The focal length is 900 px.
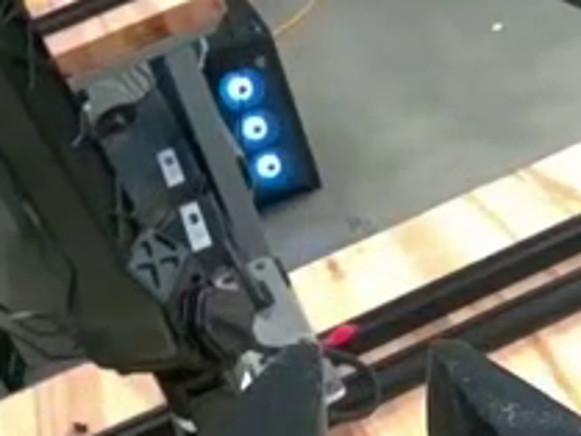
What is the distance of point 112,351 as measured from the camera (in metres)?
0.53

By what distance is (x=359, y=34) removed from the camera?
333.5cm

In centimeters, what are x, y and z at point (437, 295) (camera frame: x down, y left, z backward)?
(5.6, -10.7, -65.4)

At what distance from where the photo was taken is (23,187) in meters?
0.47

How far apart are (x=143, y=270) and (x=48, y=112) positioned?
11.0cm

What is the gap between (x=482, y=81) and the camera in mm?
2758

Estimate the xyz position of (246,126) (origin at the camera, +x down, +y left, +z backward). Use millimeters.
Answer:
(-239, 116, -2376)

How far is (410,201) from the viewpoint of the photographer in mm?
2346

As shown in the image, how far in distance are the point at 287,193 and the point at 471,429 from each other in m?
2.41

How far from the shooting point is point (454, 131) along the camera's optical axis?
8.393 ft

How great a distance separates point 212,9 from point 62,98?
1.09m

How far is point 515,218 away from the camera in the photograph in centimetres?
73.2

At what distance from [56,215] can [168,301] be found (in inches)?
3.25

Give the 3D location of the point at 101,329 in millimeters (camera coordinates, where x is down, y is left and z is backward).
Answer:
(64, 108, -518)

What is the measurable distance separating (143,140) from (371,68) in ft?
3.00

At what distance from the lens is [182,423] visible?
1.995 feet

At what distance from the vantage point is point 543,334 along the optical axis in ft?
2.03
